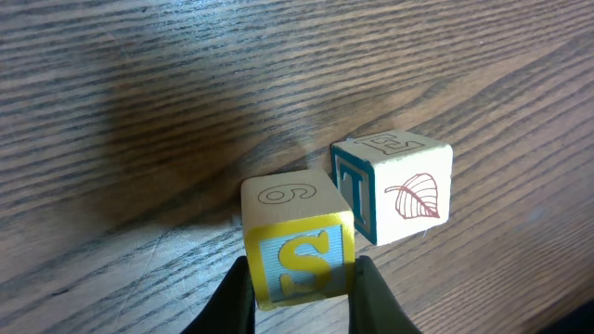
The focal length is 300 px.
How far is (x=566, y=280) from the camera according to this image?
211mm

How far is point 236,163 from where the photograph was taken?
4.14 inches

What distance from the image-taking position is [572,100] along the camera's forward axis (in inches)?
6.14

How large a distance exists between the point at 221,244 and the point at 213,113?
4.8cm

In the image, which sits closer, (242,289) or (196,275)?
(242,289)

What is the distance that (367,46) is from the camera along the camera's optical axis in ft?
0.357

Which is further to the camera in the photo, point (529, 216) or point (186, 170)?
point (529, 216)

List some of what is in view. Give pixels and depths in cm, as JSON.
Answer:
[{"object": "tabletop", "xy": [140, 93], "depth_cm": 8.9}, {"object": "leaf block", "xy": [401, 194], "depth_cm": 9.4}]

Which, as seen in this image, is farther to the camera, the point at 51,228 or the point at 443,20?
the point at 443,20

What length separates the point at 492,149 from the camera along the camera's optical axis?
0.481ft

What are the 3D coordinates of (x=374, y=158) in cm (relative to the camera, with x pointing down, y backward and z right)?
(-0.3, -9.4, 2.4)

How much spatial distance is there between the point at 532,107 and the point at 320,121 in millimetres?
114

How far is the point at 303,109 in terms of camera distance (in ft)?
0.353

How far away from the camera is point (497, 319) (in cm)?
19.5

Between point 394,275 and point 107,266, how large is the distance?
12.4 centimetres

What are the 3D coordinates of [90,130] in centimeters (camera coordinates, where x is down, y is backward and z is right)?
(-1.1, -8.7, -6.1)

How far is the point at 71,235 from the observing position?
0.307ft

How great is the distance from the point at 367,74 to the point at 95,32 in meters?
0.087
